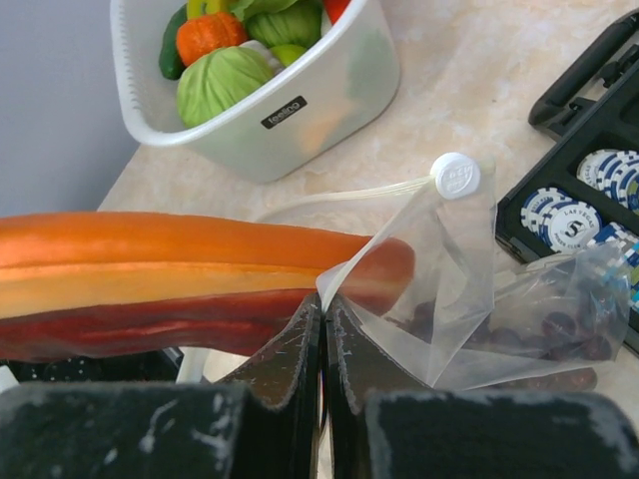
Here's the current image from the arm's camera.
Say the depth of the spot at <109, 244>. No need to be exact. Approx. 0.16 m
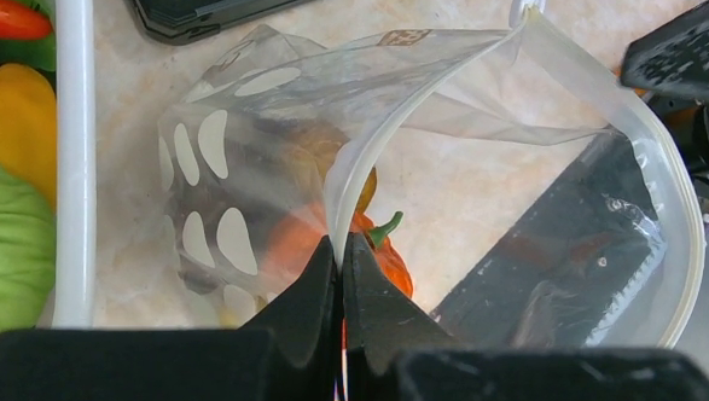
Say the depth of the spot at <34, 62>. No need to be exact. Approx. 0.28 m
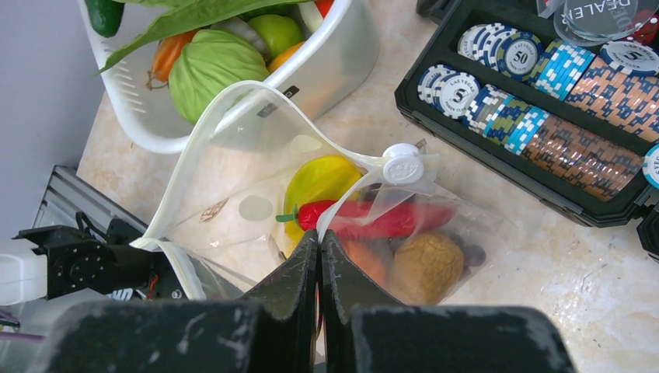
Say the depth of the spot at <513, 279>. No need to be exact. Approx. 0.31 m
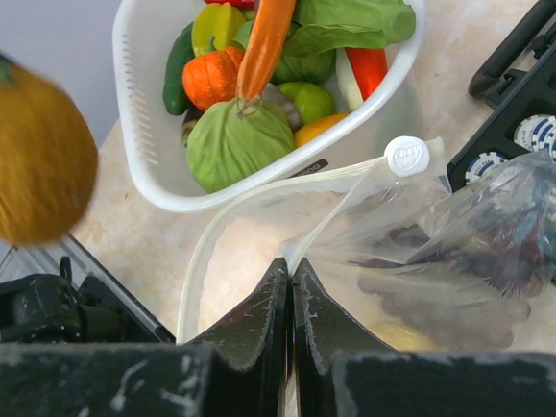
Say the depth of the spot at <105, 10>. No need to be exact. Approx. 0.66 m
